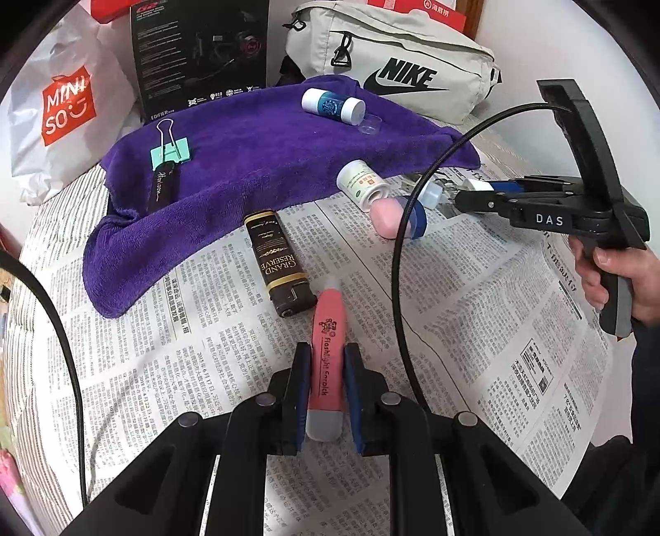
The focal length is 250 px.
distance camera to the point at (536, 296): 6 inches.
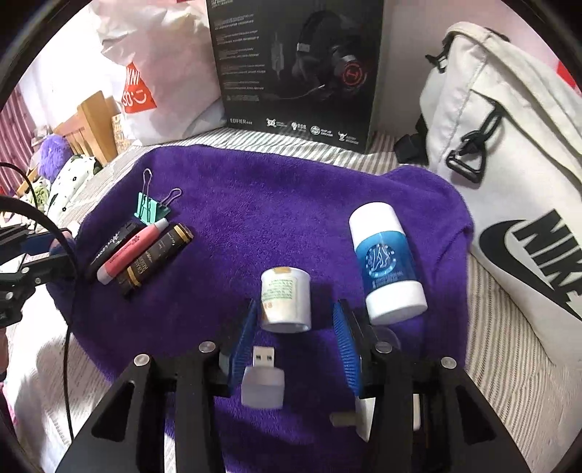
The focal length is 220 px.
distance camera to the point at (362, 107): 8 inches.
